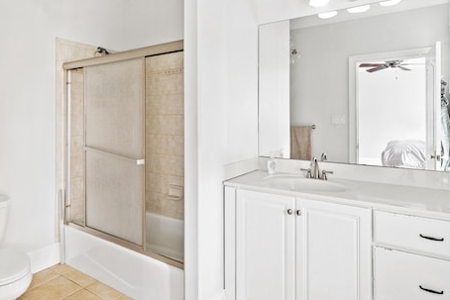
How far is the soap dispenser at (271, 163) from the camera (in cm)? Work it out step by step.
Endpoints: (272, 152), (270, 174)
Actual size ~ 15.8 cm
Size in pixels = sqrt((272 - 270)**2 + (174 - 152)**2) = 22 px
Focal length ~ 300 px
Depth = focal length * actual size / size in pixels = 300 * 15.8 / 22 = 215.5 cm
